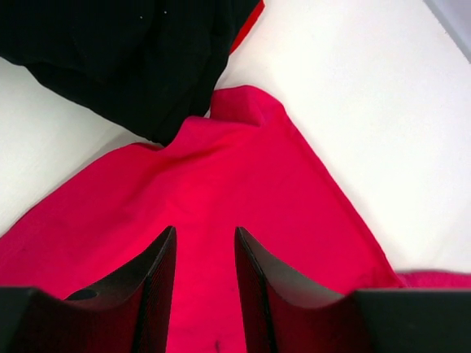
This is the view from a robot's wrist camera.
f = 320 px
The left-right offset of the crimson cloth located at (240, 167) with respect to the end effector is 4.0 cm right.
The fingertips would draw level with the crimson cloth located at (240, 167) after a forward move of 19.4 cm.
